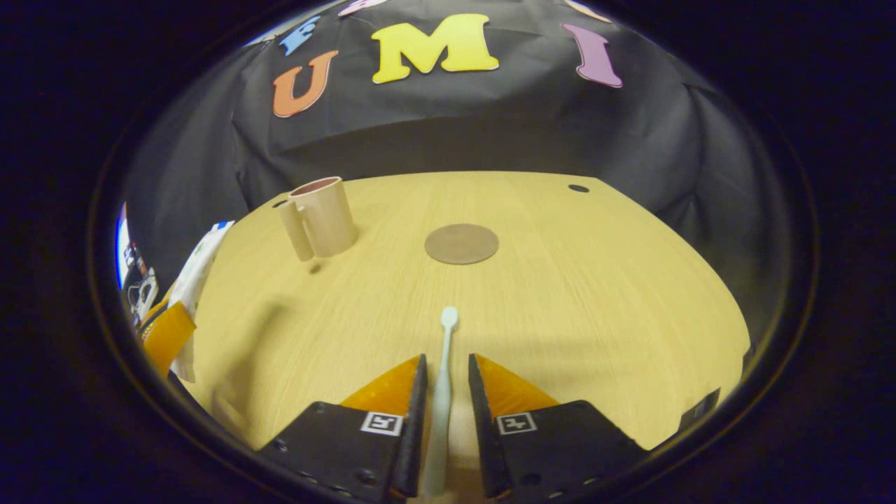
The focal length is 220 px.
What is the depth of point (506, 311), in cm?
18.6
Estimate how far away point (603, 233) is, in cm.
28.9
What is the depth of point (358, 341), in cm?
16.3
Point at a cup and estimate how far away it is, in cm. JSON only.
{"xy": [316, 214], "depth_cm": 23.6}
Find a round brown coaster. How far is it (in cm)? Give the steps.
Position in the image: (462, 243)
Edge pixels: (424, 243), (498, 243)
Size in the image = 498 − 424 = 74 px
Actual size ≈ 9.2 cm
Depth = focal length × actual size / size in the image = 220 × 9.2 / 74 = 27.4 cm
